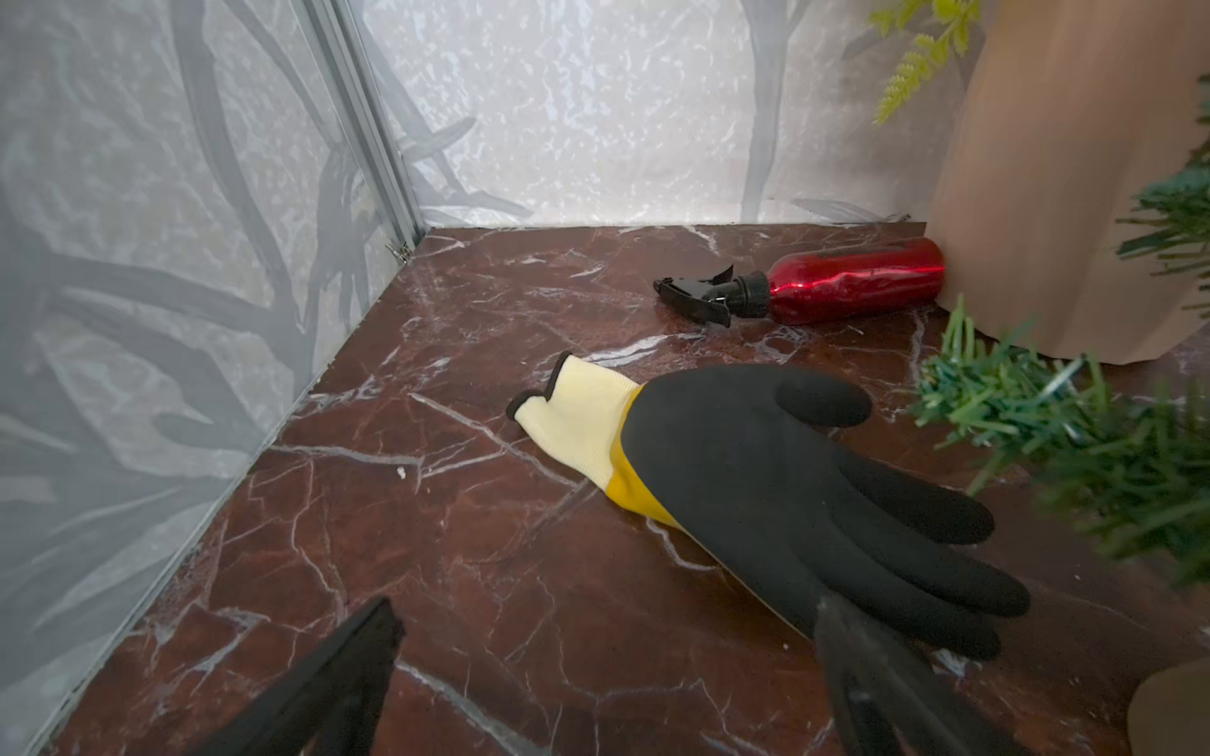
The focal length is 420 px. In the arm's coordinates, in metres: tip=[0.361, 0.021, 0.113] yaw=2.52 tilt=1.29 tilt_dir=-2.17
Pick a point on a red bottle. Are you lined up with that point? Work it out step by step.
Red bottle: pixel (880, 276)
Spot straight below the gripper: (620, 723)
Gap right in the image ≈ 0.190 m
Gap up in the image ≈ 0.223 m
Image right, in the arm's axes = (cos(yaw), sin(yaw)) = (cos(2.52), sin(2.52)) = (-0.813, 0.582)
Image up, in the arm's axes = (-sin(yaw), cos(yaw)) = (-0.582, -0.813)
Move = gap right × image right + gap up × image up = 0.190 × (-0.813, 0.582) + 0.223 × (-0.582, -0.813) = (-0.284, -0.071) m
Goal = tip + move = (0.361, 0.021) + (-0.284, -0.071) = (0.077, -0.050) m
Length of the move = √((-0.284)² + (-0.071)²) = 0.293 m
Lined up (within 0.02 m)? 0.293 ≥ 0.02, so no
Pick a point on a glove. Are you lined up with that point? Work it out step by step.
Glove: pixel (703, 450)
Spot straight below the gripper: (620, 723)
Gap right in the image ≈ 0.047 m
Gap up in the image ≈ 0.096 m
Image right, in the arm's axes = (cos(yaw), sin(yaw)) = (cos(2.52), sin(2.52)) = (-0.813, 0.582)
Image up, in the arm's axes = (-sin(yaw), cos(yaw)) = (-0.582, -0.813)
Move = gap right × image right + gap up × image up = 0.047 × (-0.813, 0.582) + 0.096 × (-0.582, -0.813) = (-0.094, -0.051) m
Goal = tip + move = (0.361, 0.021) + (-0.094, -0.051) = (0.267, -0.030) m
Length of the move = √((-0.094)² + (-0.051)²) = 0.107 m
Lined up (within 0.02 m)? 0.107 ≥ 0.02, so no
